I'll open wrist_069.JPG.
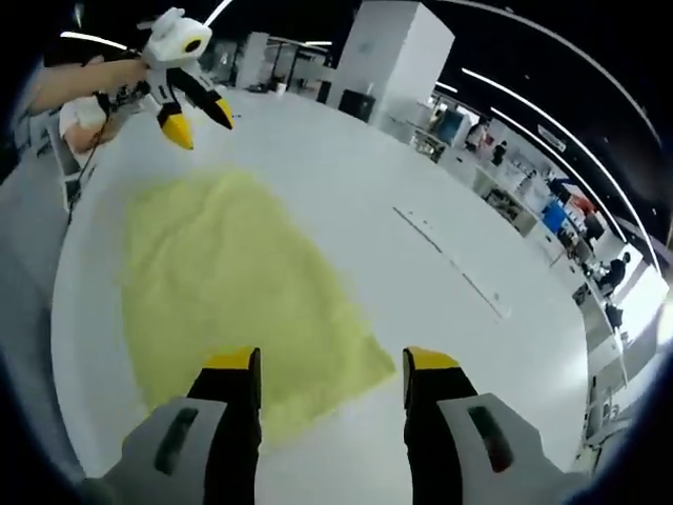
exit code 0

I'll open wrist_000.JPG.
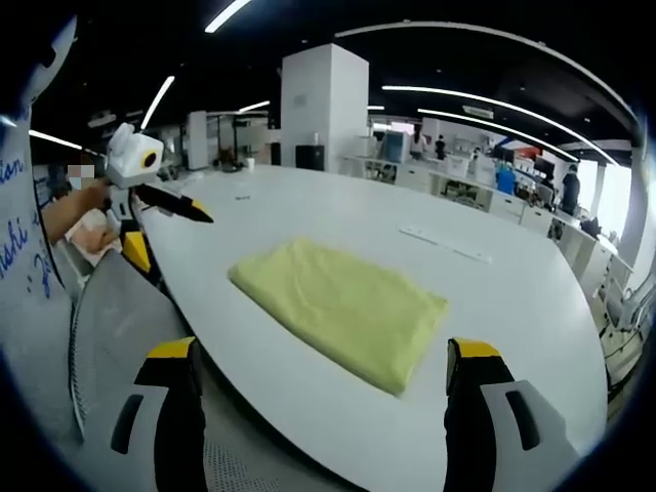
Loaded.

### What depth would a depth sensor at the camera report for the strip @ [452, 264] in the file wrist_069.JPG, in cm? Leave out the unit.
34.0

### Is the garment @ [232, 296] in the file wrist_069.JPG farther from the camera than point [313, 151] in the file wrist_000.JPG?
Nope.

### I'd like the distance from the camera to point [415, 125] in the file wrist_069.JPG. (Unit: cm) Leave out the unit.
210.1

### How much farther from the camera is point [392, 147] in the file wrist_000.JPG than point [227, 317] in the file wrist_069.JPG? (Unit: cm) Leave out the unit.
213.9

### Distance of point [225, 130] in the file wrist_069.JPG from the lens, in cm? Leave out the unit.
50.3

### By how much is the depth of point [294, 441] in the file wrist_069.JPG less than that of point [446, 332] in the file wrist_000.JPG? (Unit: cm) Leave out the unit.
16.5

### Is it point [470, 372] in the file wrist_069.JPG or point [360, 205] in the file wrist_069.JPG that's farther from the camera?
point [360, 205] in the file wrist_069.JPG

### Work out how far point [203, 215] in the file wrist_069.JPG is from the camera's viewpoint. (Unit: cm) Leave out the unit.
25.6

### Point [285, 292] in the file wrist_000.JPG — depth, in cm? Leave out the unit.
36.9

